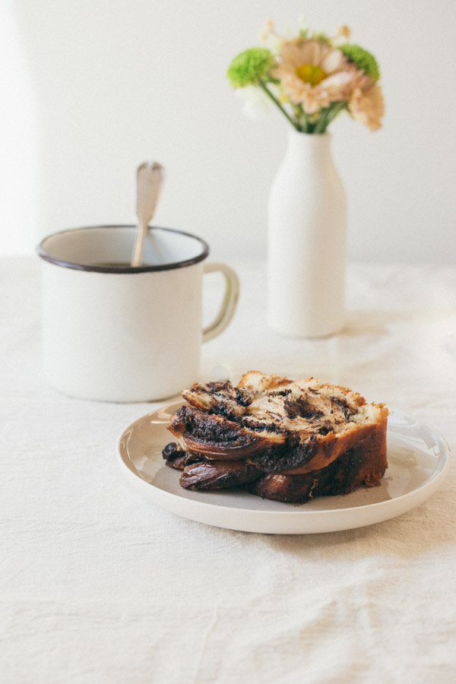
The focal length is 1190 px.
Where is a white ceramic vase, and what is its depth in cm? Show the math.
Location: (307, 241)
Endpoints: (307, 337), (308, 134)
Size in the image = √((308 − 307)² + (337 − 134)²) = 203 px
Actual size ≈ 14.3 cm
Distance = focal length × actual size ÷ size in the image = 1190 × 14.3 ÷ 203 = 83.8 cm
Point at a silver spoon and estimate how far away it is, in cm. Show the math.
Location: (146, 203)
Endpoints: (136, 265), (153, 162)
Size in the image = √((153 − 136)² + (265 − 162)²) = 104 px
Actual size ≈ 6.8 cm
Distance = focal length × actual size ÷ size in the image = 1190 × 6.8 ÷ 104 = 77.8 cm
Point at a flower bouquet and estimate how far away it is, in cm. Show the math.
Location: (312, 78)
Endpoints: (235, 58), (382, 96)
Size in the image = √((382 − 235)² + (96 − 58)²) = 152 px
Actual size ≈ 10.2 cm
Distance = focal length × actual size ÷ size in the image = 1190 × 10.2 ÷ 152 = 79.9 cm
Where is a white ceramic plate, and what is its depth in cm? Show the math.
Location: (280, 517)
Endpoints: (129, 481), (439, 483)
Size in the image = √((439 − 129)² + (483 − 481)²) = 310 px
Actual size ≈ 15.2 cm
Distance = focal length × actual size ÷ size in the image = 1190 × 15.2 ÷ 310 = 58.3 cm
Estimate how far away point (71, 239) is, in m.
0.765
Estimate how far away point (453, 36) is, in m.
1.110
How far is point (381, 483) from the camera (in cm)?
59.7
